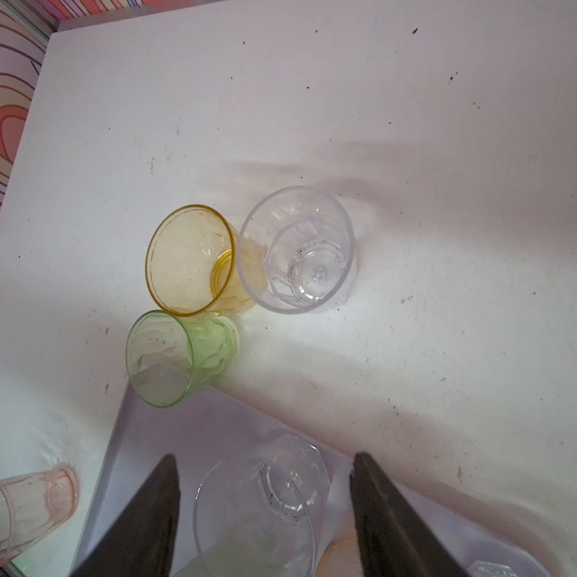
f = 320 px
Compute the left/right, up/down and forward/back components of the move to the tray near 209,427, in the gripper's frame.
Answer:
left by 5.5 centimeters, down by 17.1 centimeters and forward by 16.6 centimeters
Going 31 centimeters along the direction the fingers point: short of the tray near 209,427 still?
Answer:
no
